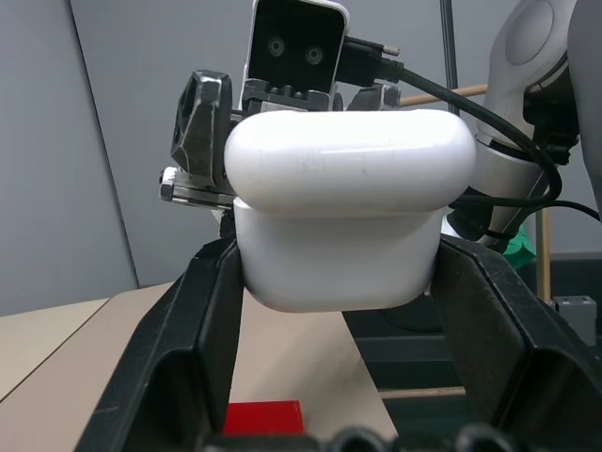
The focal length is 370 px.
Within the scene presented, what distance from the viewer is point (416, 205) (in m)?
0.074

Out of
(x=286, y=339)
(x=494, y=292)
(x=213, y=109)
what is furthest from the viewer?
(x=286, y=339)

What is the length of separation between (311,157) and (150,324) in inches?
1.64

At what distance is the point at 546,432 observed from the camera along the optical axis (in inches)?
2.43

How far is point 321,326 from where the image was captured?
1.355 ft

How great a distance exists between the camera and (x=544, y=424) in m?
0.062

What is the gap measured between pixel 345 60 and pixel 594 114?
0.150 metres

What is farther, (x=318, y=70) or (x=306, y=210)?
(x=318, y=70)

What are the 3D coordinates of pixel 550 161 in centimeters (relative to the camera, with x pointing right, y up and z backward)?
(15.1, 4.1, -22.1)

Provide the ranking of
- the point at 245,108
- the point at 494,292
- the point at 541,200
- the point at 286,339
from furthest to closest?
the point at 286,339 → the point at 541,200 → the point at 245,108 → the point at 494,292

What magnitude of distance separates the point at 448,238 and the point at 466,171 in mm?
27

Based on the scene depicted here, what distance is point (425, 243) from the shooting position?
0.283 feet

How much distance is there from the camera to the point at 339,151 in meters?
0.069

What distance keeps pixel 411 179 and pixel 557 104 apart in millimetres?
246

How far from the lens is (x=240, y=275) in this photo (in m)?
0.092

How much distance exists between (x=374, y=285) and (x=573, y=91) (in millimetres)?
232

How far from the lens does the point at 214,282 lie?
0.074m

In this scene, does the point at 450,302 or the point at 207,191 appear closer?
the point at 450,302

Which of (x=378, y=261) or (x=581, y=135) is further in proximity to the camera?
(x=581, y=135)

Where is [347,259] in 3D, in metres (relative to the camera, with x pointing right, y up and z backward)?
(0.011, -0.007, -0.087)

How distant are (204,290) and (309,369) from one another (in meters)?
0.293

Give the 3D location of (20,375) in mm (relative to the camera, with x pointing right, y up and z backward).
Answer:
(-327, -172, -426)

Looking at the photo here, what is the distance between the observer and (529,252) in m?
0.815
